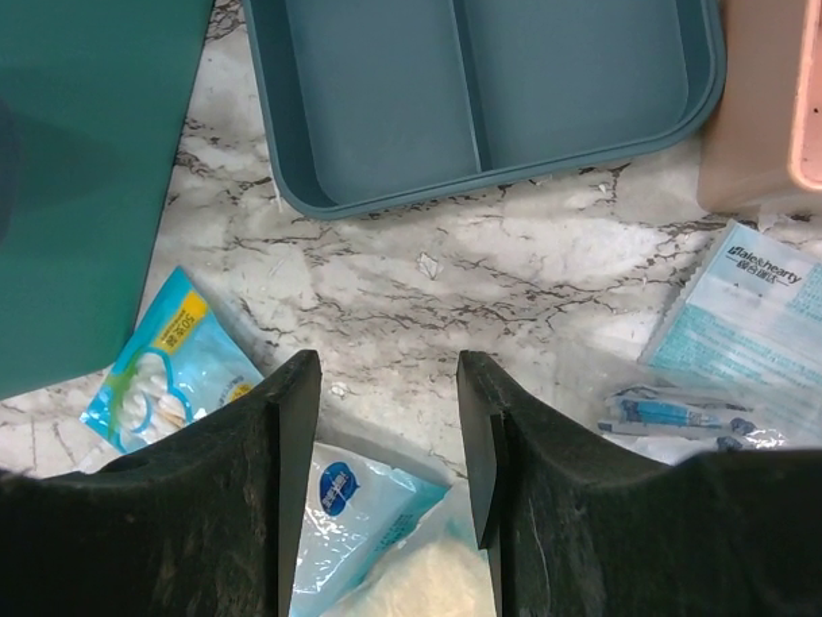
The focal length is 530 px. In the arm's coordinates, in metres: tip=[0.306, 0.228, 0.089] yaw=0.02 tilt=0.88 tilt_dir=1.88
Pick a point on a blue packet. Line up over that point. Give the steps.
Blue packet: at (181, 367)
Spot straight below the gripper: (450, 331)
Offset right in the image ≈ -0.120 m
Offset up in the image ≈ -0.018 m
Image right, in the arm's axes = (cos(yaw), sin(yaw)) = (cos(0.02), sin(0.02)) = (1.000, 0.020)
Image up, in the arm's axes = (-sin(yaw), cos(yaw)) = (-0.020, 1.000)
Move = offset right × image right + offset up × image up = -0.120 × (1.000, 0.020) + (-0.018) × (-0.020, 1.000) = (-0.120, -0.020) m
New position = tip + move = (0.306, 0.228) + (-0.120, -0.020) = (0.186, 0.208) m
Distance to move = √((-0.120)² + (-0.020)²) = 0.122 m
Lined up to begin with (within 0.02 m)? 0.122 ≥ 0.02, so no
